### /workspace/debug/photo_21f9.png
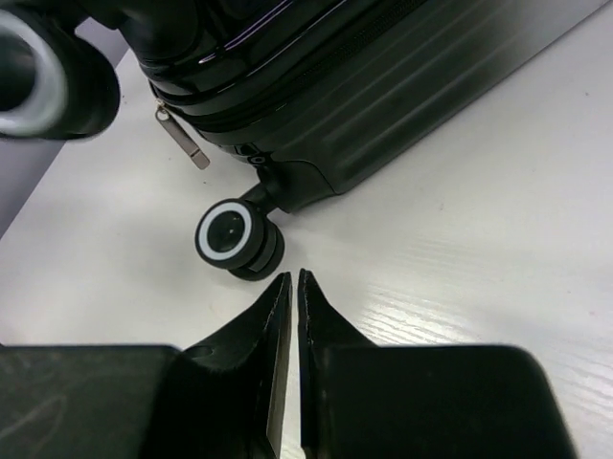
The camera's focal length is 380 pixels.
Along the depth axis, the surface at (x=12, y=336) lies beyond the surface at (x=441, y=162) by 147 mm.
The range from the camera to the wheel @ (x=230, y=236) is 281 mm.
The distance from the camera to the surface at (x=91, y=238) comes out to 446 mm.
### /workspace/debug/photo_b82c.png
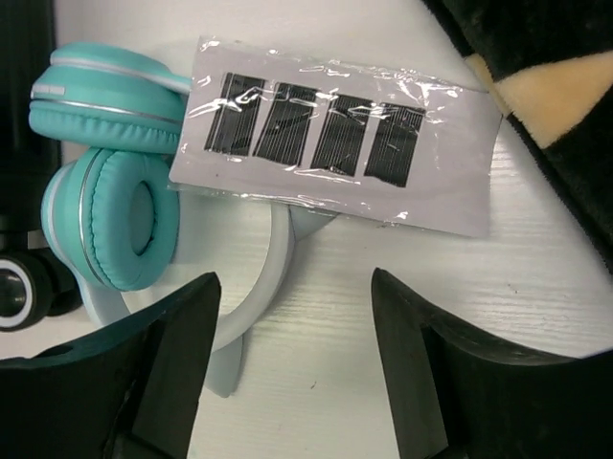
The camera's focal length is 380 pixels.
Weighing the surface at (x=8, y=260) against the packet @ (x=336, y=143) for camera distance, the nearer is the packet @ (x=336, y=143).
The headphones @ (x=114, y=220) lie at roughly 199 mm from the camera.
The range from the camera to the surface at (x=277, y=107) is 205 mm.
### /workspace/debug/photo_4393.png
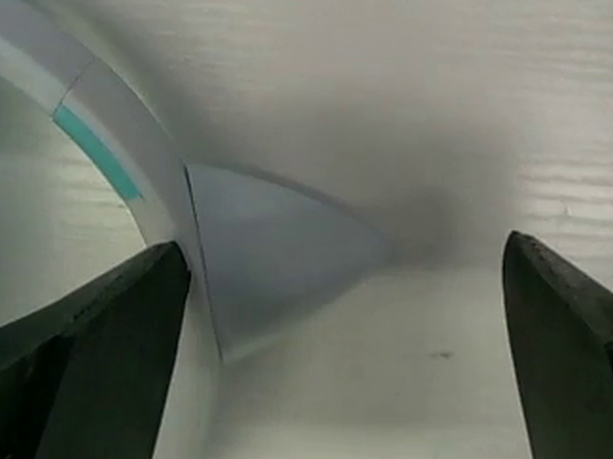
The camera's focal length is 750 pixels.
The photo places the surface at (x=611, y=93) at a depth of 161 mm.
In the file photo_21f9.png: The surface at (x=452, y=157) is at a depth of 279 mm.
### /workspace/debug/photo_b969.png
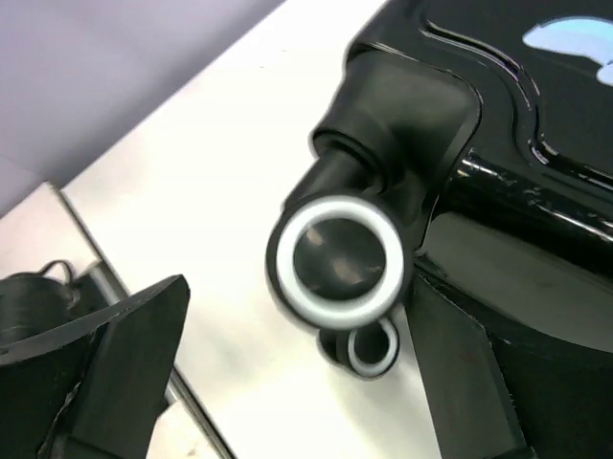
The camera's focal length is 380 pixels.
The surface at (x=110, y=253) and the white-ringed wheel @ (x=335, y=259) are 422 mm apart.
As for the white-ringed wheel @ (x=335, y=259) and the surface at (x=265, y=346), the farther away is the surface at (x=265, y=346).
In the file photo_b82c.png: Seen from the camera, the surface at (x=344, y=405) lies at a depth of 236 mm.
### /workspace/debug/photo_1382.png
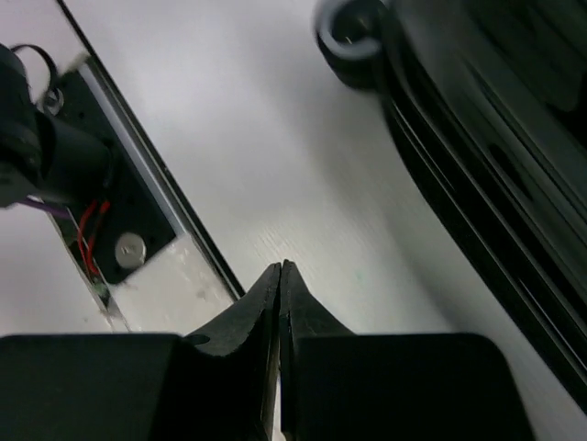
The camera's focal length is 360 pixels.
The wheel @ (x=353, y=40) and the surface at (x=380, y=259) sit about 158 mm from each other.
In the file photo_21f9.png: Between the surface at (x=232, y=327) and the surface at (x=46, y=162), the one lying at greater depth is the surface at (x=46, y=162).
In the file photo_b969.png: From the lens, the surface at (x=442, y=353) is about 109 mm away.
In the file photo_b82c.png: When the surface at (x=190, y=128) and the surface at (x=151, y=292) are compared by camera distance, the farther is the surface at (x=151, y=292).
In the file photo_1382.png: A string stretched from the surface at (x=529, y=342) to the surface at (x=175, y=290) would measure 243 mm.
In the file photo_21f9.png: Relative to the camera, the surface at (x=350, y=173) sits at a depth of 282 mm.
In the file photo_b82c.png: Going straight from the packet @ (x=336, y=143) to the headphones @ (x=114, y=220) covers 124 mm.
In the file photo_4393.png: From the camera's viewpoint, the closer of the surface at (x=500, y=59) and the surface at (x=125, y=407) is the surface at (x=125, y=407).
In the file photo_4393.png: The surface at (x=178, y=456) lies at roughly 194 mm from the camera.
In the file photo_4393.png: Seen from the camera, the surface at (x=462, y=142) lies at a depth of 170 mm.
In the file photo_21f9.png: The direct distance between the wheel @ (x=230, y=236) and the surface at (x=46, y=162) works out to 509 mm.
